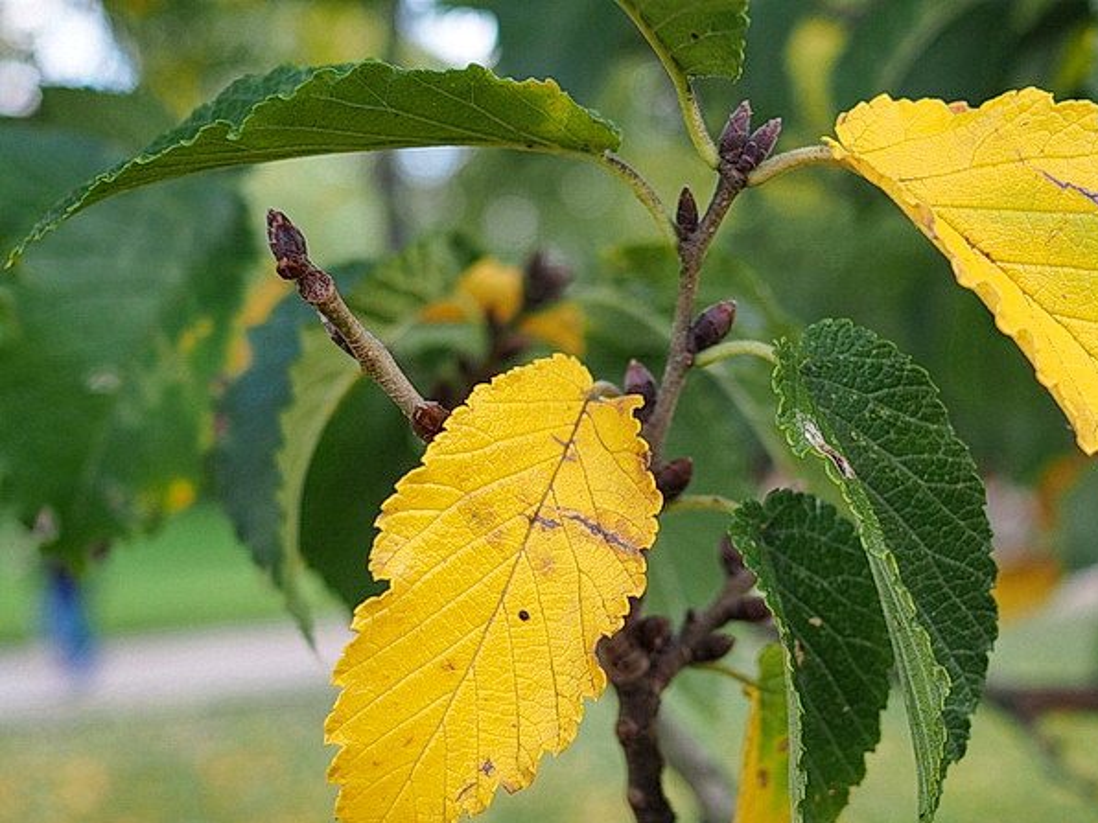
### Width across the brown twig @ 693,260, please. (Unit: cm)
0.3 centimetres.

